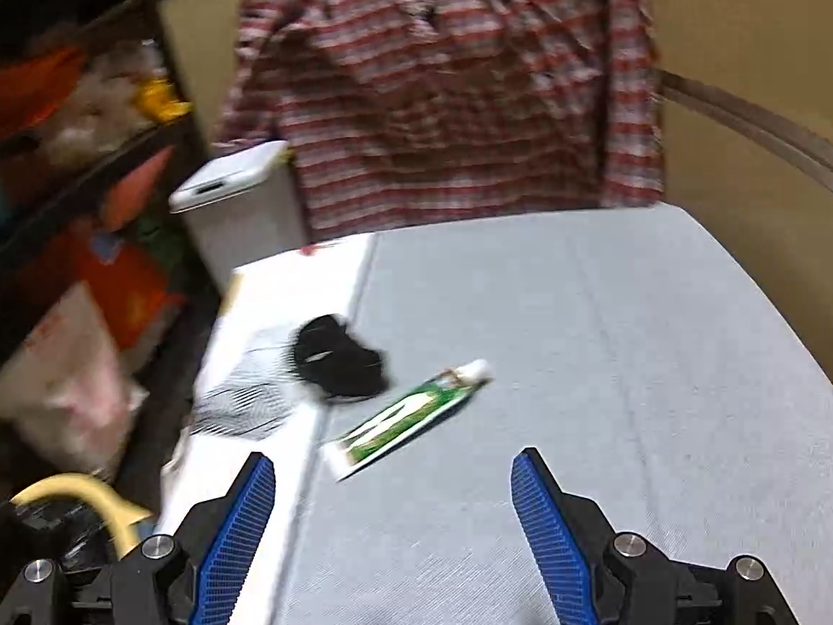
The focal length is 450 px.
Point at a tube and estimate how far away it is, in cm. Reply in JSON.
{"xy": [411, 419], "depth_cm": 26.9}
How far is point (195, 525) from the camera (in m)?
0.081
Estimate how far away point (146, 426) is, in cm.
63.7
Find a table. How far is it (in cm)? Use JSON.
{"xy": [645, 383], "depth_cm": 25.6}
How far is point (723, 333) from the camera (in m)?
0.269
